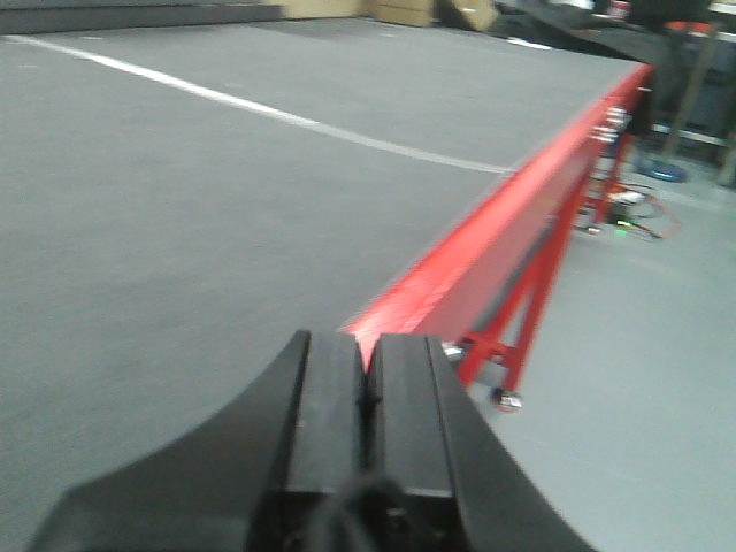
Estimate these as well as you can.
In camera coordinates, pixel [93, 465] has a depth of 24.7 cm.
Relative to the camera, pixel [607, 298] sits at a depth of 232.4 cm.
The extra depth of pixel [225, 18] over pixel [17, 159] is 81.6 cm.
